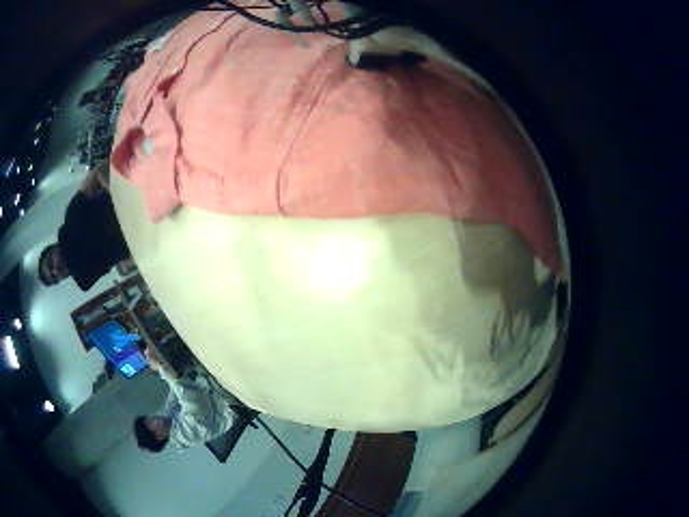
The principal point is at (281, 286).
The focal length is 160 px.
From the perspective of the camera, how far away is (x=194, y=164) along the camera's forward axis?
0.278 feet

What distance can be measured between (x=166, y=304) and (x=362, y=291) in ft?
1.085

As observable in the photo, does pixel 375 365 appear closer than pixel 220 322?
Yes

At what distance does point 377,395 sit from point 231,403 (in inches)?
46.27

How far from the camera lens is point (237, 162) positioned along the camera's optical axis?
71 millimetres

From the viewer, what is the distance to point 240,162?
70mm

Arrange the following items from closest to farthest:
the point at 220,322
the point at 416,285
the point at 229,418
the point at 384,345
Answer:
the point at 416,285 → the point at 384,345 → the point at 220,322 → the point at 229,418

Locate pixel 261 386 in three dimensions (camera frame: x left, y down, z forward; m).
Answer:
(0.028, 0.142, 0.205)

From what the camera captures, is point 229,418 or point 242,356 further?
point 229,418

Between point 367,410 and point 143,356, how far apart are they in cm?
218.5

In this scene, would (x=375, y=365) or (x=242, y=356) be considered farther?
(x=242, y=356)

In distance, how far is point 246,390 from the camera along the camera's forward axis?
0.837 feet

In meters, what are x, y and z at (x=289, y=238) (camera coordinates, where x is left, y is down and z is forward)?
(-0.004, -0.026, 0.084)

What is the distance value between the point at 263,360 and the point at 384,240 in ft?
0.508

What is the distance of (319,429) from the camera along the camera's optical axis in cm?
125.0

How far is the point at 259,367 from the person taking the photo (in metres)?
0.175

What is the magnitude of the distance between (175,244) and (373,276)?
18.2 centimetres

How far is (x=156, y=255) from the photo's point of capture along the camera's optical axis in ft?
0.651

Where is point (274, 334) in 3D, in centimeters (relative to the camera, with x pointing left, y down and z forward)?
(0.6, 4.0, 13.0)

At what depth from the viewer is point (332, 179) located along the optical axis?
51 millimetres

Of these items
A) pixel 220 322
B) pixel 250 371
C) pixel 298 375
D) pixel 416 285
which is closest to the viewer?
pixel 416 285

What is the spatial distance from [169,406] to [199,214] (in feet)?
4.798

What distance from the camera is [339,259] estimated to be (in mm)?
76
